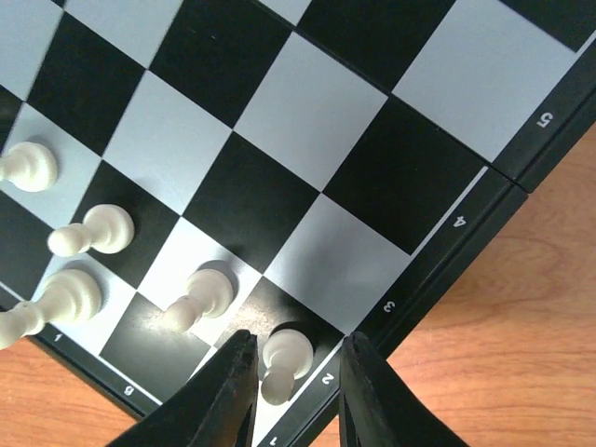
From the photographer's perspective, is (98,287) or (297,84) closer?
(297,84)

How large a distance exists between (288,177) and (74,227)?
0.202 ft

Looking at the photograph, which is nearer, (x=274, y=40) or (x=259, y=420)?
(x=274, y=40)

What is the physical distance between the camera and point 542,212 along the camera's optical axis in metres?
0.11

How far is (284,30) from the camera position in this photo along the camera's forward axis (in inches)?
3.88

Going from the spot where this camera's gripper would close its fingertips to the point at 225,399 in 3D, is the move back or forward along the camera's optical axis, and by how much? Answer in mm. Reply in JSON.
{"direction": "back", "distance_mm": 35}

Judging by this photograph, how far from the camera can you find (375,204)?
103 millimetres

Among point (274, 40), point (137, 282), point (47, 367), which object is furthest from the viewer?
point (47, 367)

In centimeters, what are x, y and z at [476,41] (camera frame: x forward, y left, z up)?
(9.1, -4.5, 4.6)

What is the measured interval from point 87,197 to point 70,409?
0.339ft

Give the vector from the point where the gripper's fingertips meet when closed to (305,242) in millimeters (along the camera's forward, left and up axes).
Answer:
(13, -1, 26)

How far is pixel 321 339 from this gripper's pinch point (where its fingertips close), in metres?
0.02

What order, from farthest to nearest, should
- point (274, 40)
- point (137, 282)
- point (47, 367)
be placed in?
point (47, 367)
point (137, 282)
point (274, 40)

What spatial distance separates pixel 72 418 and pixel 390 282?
0.15 metres

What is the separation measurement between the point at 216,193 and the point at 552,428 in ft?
0.45

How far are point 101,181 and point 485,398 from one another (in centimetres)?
14.9

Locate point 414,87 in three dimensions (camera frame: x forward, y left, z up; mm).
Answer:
(96, -31, 36)

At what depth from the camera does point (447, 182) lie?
9.9 centimetres

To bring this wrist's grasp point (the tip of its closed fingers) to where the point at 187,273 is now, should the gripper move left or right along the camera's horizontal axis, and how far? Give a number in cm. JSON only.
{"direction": "left", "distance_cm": 3.7}

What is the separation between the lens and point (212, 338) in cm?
12.0

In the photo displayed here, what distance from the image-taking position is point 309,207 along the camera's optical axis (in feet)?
0.35

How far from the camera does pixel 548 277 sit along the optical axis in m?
0.11

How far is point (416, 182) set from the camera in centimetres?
10.0

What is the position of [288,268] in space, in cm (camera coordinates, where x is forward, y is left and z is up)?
(11.1, 0.3, -1.4)

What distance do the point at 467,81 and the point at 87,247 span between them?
11.3 cm

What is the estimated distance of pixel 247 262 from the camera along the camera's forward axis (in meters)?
0.11

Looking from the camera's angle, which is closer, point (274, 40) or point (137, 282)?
point (274, 40)
